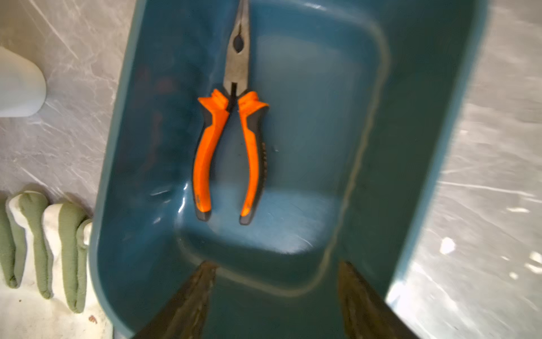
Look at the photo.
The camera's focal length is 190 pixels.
Prompt: wrist camera vertical offset from the tool axis to the pliers
Response: up 0.061 m

Prompt: how far away is the pliers from the camera in this shot
Response: 0.141 m

Prompt: How far does the pliers sit to either side of the jaws?
Response: left 0.040 m

